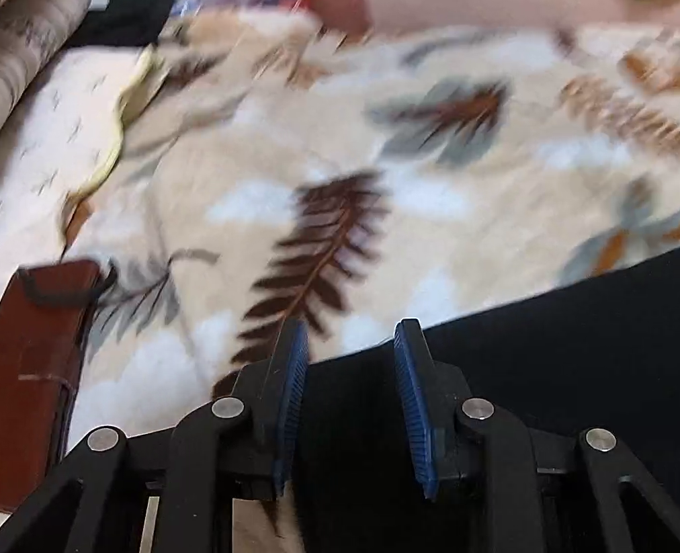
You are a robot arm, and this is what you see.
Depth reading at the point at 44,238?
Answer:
252 millimeters
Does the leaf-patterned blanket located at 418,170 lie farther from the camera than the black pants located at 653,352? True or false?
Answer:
true
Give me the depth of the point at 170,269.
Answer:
200 millimeters
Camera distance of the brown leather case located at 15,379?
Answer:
168 millimeters
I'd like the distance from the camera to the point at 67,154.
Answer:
304 millimeters
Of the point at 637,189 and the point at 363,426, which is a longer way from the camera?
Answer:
the point at 637,189
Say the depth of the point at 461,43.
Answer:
437 millimeters
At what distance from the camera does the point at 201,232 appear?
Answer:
208 millimeters
